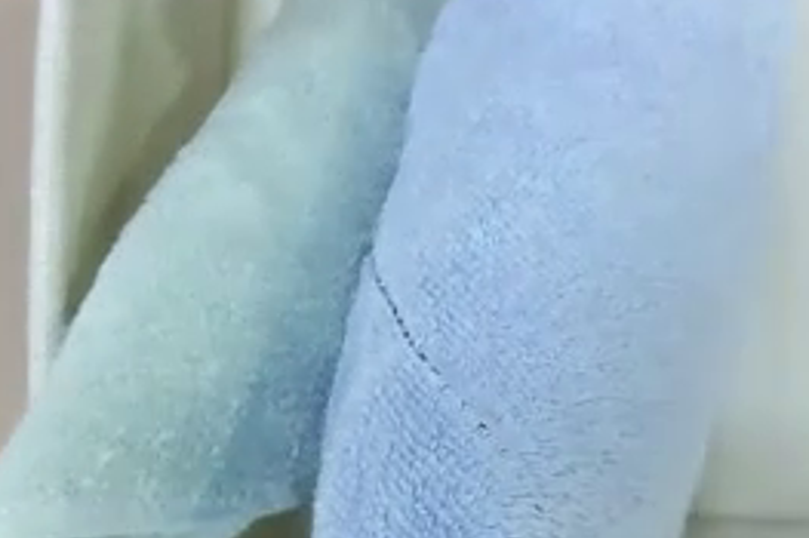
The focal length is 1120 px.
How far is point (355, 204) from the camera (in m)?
0.21
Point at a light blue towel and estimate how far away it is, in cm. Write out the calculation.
Pixel: (564, 256)
Edge pixels: (338, 375), (698, 469)
Apparent span = √((698 - 338)² + (469 - 375)²) = 372 px
True span ≈ 5.6 cm
Distance = focal length × true span / apparent span = 1120 × 5.6 / 372 = 16.9 cm
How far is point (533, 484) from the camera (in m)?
0.15
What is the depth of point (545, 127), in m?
0.16
